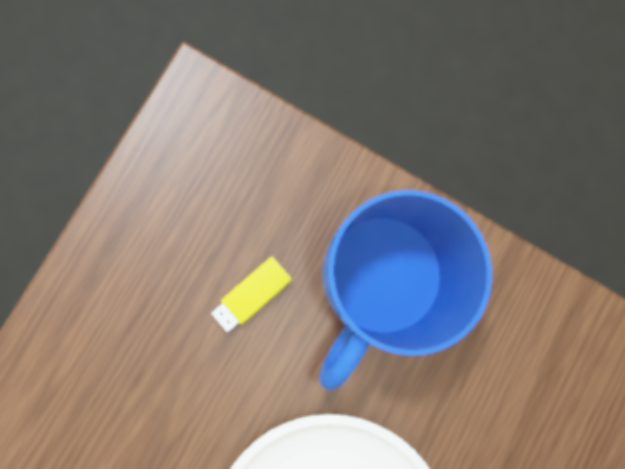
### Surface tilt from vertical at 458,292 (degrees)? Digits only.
5

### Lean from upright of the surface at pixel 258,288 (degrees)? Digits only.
90

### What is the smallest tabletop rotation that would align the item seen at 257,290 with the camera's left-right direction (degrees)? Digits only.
41

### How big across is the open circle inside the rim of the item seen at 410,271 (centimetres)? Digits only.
7.9

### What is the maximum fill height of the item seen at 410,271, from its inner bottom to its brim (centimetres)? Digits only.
6.7

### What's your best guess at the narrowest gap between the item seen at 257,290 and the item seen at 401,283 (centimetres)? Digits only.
1.8

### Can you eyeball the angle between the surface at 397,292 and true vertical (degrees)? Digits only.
90

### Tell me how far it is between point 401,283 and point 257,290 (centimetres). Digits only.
8.7

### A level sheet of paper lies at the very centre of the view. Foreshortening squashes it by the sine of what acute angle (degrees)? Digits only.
82

